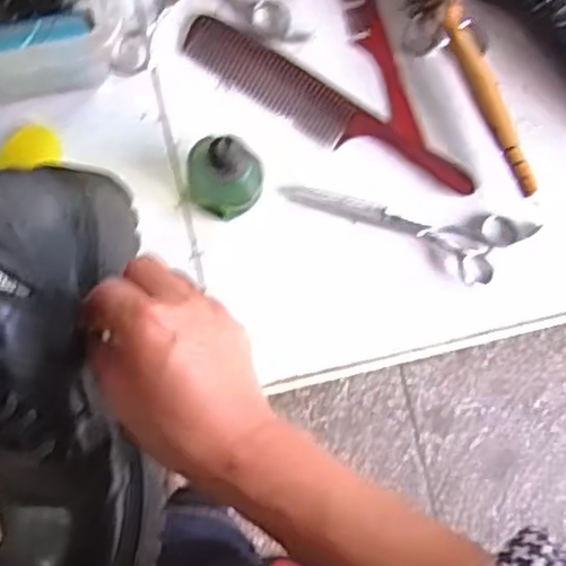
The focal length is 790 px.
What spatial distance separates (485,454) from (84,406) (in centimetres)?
102.5

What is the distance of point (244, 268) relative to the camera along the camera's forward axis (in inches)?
20.11

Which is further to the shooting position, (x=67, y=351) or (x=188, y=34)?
(x=188, y=34)

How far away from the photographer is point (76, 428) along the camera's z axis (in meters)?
0.390

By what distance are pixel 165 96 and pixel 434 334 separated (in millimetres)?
232

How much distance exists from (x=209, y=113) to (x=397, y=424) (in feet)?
2.877

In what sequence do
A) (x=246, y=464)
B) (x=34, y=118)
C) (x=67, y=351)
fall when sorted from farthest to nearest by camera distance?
1. (x=34, y=118)
2. (x=67, y=351)
3. (x=246, y=464)

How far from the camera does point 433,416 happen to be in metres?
1.288

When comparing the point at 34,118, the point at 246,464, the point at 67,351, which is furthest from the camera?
the point at 34,118

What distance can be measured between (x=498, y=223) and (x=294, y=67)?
0.168 meters

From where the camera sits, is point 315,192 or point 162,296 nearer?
point 162,296

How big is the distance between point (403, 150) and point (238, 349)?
212 mm

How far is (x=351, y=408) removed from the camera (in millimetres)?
1279

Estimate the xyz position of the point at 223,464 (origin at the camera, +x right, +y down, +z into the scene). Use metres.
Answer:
(-0.026, 0.079, 0.337)

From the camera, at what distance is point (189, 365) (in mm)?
348

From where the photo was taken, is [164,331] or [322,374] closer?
[164,331]

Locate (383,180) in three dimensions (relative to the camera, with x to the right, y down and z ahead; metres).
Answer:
(0.065, -0.066, 0.514)

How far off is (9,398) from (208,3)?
0.287m

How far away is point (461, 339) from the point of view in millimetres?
517

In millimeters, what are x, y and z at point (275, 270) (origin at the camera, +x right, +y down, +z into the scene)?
(-5, -8, 515)

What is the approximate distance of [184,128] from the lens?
1.666 feet

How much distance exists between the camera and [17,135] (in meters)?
0.486

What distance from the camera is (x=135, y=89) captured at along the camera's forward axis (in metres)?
0.506
